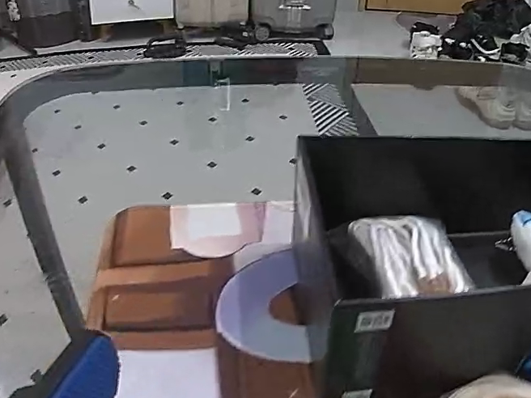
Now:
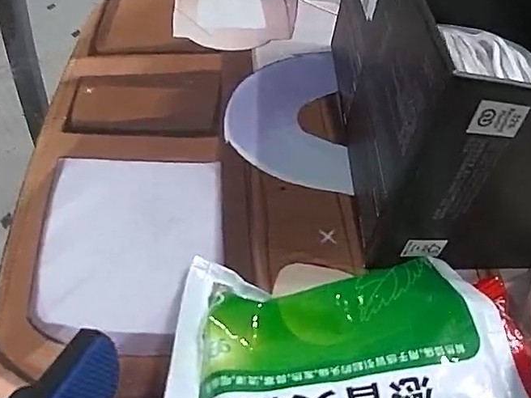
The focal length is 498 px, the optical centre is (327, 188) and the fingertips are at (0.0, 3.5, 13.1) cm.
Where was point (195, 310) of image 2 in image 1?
out of view
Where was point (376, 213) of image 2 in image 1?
[323, 376]
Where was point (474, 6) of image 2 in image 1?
[398, 197]
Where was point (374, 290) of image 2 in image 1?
out of view
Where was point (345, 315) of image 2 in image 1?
out of view
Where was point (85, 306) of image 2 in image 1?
out of view
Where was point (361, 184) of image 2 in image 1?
[314, 355]
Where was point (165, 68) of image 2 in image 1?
[169, 276]
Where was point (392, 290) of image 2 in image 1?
out of view
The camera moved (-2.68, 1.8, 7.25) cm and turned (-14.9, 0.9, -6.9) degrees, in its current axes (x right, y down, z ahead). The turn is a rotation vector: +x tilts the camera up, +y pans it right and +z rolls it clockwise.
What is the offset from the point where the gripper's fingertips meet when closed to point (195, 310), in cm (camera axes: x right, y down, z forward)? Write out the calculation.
In image 1: out of view, so can't triangulate
Depth ≈ 12.2 cm
Right of the camera ≈ -3.4 cm
Down from the camera ≈ 3.1 cm
From the fingertips = (right, down, depth) − fingertips = (-3.4, 3.1, 12.2) − (0.0, 3.5, 13.1) = (-3.4, -0.4, -0.9) cm
If I closed now, would that point be between the fingertips? maybe
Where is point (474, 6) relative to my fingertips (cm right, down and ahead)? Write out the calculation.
In image 1: (398, 197)
Lens distortion: too large to triangulate
Depth ≈ 20.6 cm
Right of the camera ≈ 6.6 cm
Down from the camera ≈ -8.2 cm
From the fingertips = (right, down, depth) − fingertips = (6.6, -8.2, 20.6) − (0.0, 3.5, 13.1) = (6.6, -11.7, 7.5) cm
If I closed now, would that point be between the fingertips? no
